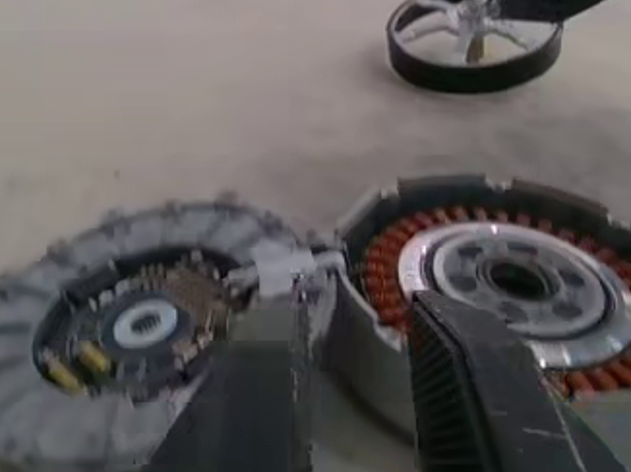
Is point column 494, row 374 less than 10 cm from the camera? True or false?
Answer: true
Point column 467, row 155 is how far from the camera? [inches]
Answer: approx. 11.5 in
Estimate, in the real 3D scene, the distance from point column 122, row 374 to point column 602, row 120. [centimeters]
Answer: approx. 25.3 cm
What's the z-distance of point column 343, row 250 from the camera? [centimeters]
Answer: approx. 18.6 cm
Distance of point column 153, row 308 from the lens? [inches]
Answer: approx. 6.8 in
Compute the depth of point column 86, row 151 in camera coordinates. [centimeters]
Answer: approx. 27.8 cm
